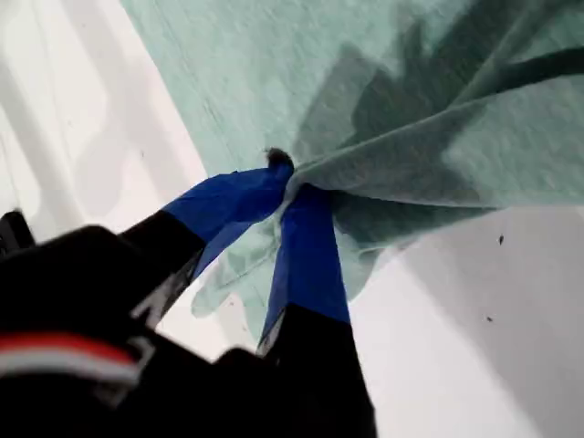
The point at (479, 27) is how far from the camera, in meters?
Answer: 0.129 m.
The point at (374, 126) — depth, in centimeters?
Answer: 15.7 cm.
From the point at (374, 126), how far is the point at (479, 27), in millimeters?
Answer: 43 mm.
